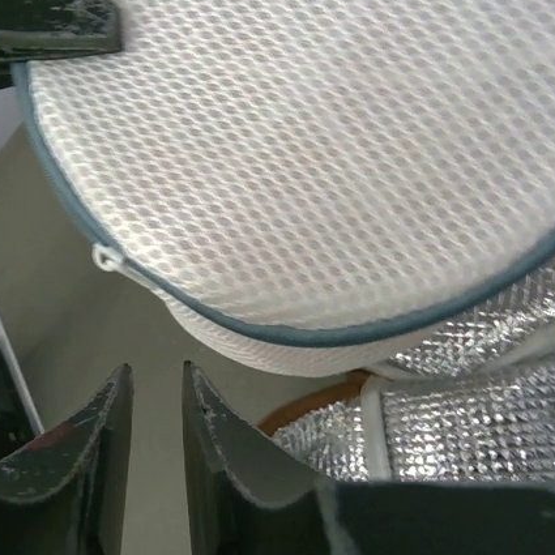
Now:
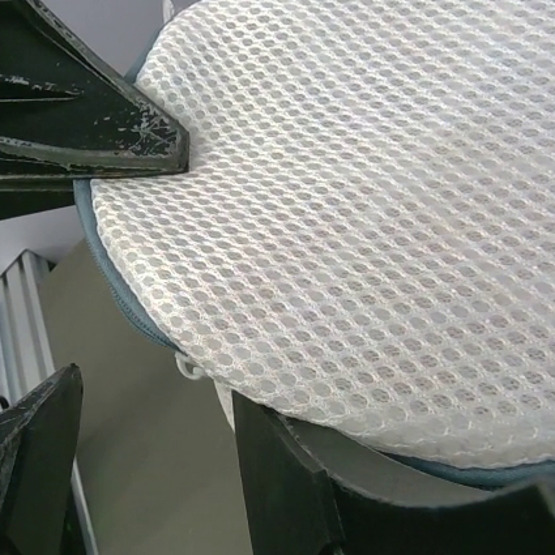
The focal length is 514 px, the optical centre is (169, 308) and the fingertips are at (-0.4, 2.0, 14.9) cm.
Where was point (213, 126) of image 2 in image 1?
[144, 9]
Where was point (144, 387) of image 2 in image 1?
[83, 291]
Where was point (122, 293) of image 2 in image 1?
[60, 181]
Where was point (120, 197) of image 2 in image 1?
[58, 83]
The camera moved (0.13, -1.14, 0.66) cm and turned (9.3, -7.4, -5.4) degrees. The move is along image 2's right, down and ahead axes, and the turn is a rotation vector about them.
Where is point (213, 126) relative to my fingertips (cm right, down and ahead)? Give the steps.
Match in image 1: (144, 9)
Lens distortion: too large to triangulate
Depth ≈ 13.9 cm
Right of the camera = (x - centre x) · depth / focal length = (213 - 169) · 13.9 / 514 = 1.2 cm
Down from the camera = (y - centre y) · depth / focal length = (126 - 308) · 13.9 / 514 = -4.9 cm
Offset = (right, down, depth) - fingertips = (1.2, -4.9, 13.9) - (-0.4, 2.0, 14.9) = (1.6, -6.9, -1.0) cm
Would the fingertips close on that exact spot? no
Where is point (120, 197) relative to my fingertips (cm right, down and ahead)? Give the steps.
Match in image 1: (58, 83)
Lens distortion: too large to triangulate
Depth ≈ 13.7 cm
Right of the camera = (x - centre x) · depth / focal length = (120 - 169) · 13.7 / 514 = -1.3 cm
Down from the camera = (y - centre y) · depth / focal length = (197 - 308) · 13.7 / 514 = -3.0 cm
Offset = (right, down, depth) - fingertips = (-1.3, -3.0, 13.7) - (-0.4, 2.0, 14.9) = (-0.9, -5.0, -1.2) cm
Would the fingertips close on that exact spot? no
